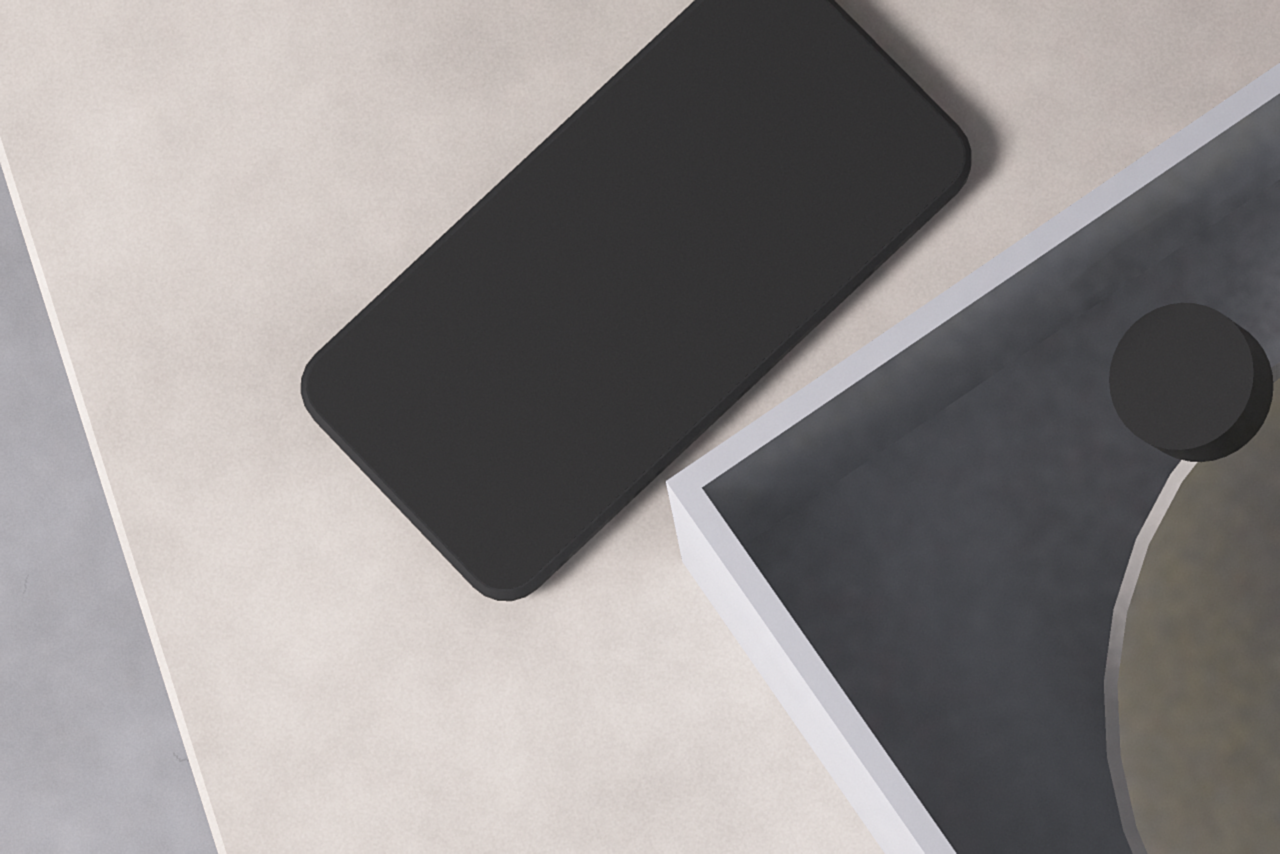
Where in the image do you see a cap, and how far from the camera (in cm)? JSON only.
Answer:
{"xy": [1191, 382], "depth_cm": 115.5}

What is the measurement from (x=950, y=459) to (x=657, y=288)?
0.079 meters

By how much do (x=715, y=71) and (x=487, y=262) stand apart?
0.231 ft

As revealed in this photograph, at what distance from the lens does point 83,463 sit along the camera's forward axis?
7.120 ft

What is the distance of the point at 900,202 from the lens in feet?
4.082

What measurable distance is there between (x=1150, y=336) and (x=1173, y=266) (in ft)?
0.286

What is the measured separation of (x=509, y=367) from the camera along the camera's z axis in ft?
4.072

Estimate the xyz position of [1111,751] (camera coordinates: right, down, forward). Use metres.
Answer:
(0.103, 0.071, 1.160)

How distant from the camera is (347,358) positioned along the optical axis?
124.3 cm

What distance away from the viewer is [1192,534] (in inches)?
46.78

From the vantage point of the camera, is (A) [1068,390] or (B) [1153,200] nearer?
(B) [1153,200]

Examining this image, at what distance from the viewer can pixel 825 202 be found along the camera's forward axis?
1245 millimetres

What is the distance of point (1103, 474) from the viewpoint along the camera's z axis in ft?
4.058

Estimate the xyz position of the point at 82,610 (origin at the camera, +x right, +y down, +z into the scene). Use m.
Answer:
(-0.227, 0.075, 2.160)

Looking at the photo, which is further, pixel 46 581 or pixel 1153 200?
pixel 46 581

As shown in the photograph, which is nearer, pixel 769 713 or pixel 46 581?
pixel 769 713

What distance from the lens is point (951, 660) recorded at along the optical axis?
1.231 m

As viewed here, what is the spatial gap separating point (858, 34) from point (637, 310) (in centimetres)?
8.4
